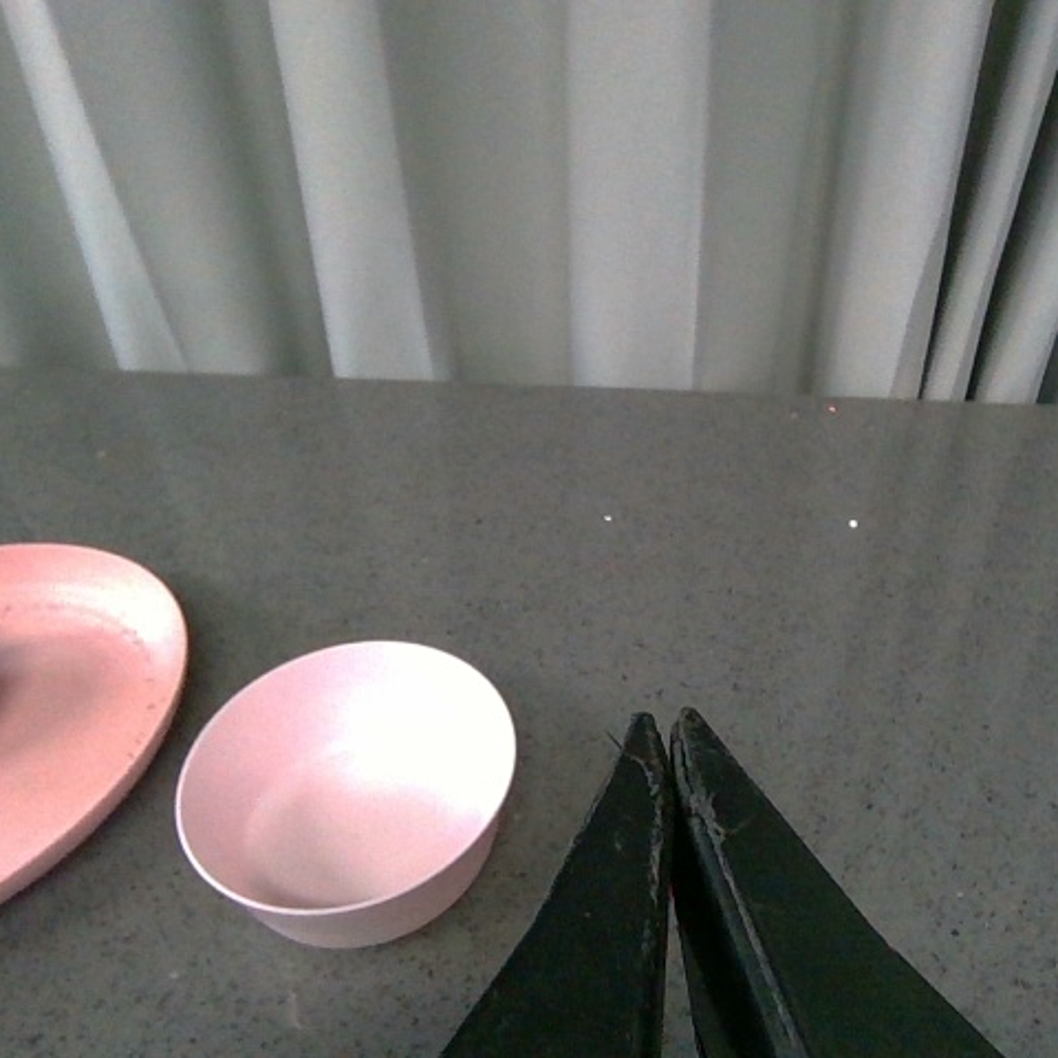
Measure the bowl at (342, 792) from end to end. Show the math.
Real size ≈ 12.5 cm
Opposite edges: (260, 920), (440, 651)
Size in the image = √((440 − 260)² + (920 − 651)²) = 324 px
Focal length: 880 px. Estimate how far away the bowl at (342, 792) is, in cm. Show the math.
Depth = focal length × real size / size in the image = 880 × 12.5 / 324 = 34.0 cm
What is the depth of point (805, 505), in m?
0.552
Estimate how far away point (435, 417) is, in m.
0.657
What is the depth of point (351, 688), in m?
0.378
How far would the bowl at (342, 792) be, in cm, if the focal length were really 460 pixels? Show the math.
Depth = focal length × real size / size in the image = 460 × 12.5 / 324 = 17.7 cm
